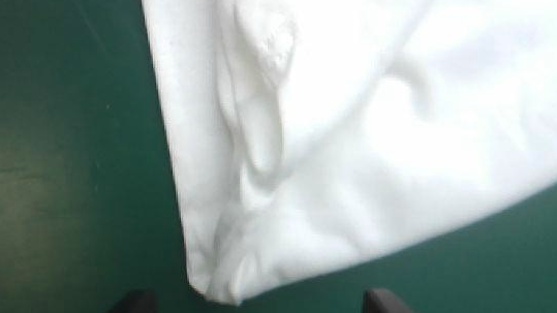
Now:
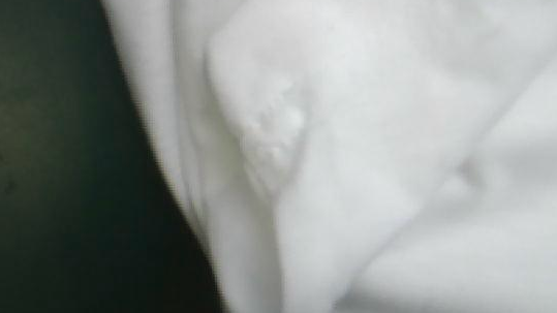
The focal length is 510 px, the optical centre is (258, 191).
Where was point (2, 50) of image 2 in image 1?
[109, 26]
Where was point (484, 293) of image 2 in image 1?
[454, 166]
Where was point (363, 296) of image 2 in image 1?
[367, 176]
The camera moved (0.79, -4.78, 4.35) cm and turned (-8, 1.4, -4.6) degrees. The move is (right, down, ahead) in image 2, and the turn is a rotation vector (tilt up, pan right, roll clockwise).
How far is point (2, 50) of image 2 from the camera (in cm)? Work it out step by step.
In image 1: (109, 26)
Lens distortion: small
With the camera's turn undone = (109, 26) rotated by (8, -1.4, 4.6) degrees = (104, -72)
Shift in y = -72 - 50 = -122 px
Pixels from centre = -72 - 191 = -263 px
Depth = (focal length * move down - pixels from centre * move ahead) / shift = (510 * (-4.78) - (-263) * 4.35) / (-122) = (-2437.8 - (-1144.05)) / (-122) = -1293.75 / (-122) = 10.6 cm
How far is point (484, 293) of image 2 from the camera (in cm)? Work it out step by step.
In image 1: (454, 166)
Lens distortion: small
With the camera's turn undone = (454, 166) rotated by (8, -1.4, 4.6) degrees = (447, 110)
Shift in y = 110 - 293 = -183 px
Pixels from centre = 110 - 191 = -81 px
Depth = (focal length * move down - pixels from centre * move ahead) / shift = (510 * (-4.78) - (-81) * 4.35) / (-183) = (-2437.8 - (-352.35)) / (-183) = -2085.45 / (-183) = 11.4 cm
